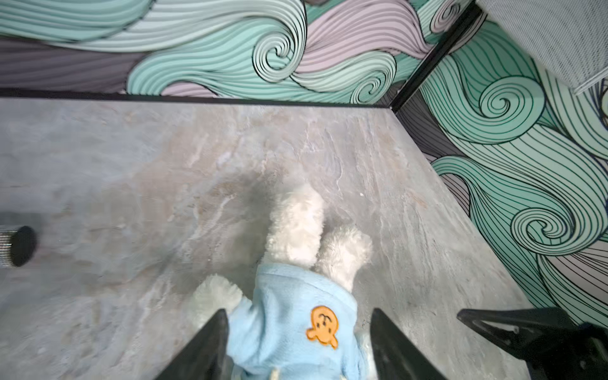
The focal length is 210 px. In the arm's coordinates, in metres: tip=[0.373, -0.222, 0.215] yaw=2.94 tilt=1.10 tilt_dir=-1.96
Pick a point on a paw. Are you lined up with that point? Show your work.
Paw: at (216, 294)
Going straight down, the gripper lands at: (250, 335)
Error right in the picture ≈ -0.033 m
Error up in the picture ≈ 0.029 m
Picture right, in the arm's axes = (cos(yaw), sin(yaw)) = (cos(2.94), sin(2.94)) = (-0.980, 0.200)
Picture up, in the arm's axes = (-sin(yaw), cos(yaw)) = (-0.200, -0.980)
Move = error right * picture right + error up * picture up = -0.033 * (-0.980, 0.200) + 0.029 * (-0.200, -0.980) = (0.027, -0.035) m
Target = tip + move = (0.373, -0.222) + (0.027, -0.035) = (0.400, -0.257) m
Distance to move = sqrt(0.027^2 + (-0.035)^2) = 0.044 m
Lined up (within 0.02 m)? 0.044 >= 0.02, so no
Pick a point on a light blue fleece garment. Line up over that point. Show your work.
Light blue fleece garment: at (269, 342)
Going straight down, the gripper lands at: (250, 335)
Error right in the picture ≈ 0.016 m
Error up in the picture ≈ -0.005 m
Picture right, in the arm's axes = (cos(yaw), sin(yaw)) = (cos(2.94), sin(2.94)) = (-0.980, 0.200)
Picture up, in the arm's axes = (-sin(yaw), cos(yaw)) = (-0.200, -0.980)
Move = error right * picture right + error up * picture up = 0.016 * (-0.980, 0.200) + (-0.005) * (-0.200, -0.980) = (-0.015, 0.008) m
Target = tip + move = (0.373, -0.222) + (-0.015, 0.008) = (0.358, -0.214) m
Distance to move = sqrt((-0.015)^2 + 0.008^2) = 0.017 m
Lined up to begin with (within 0.02 m)? 0.017 < 0.02, so yes
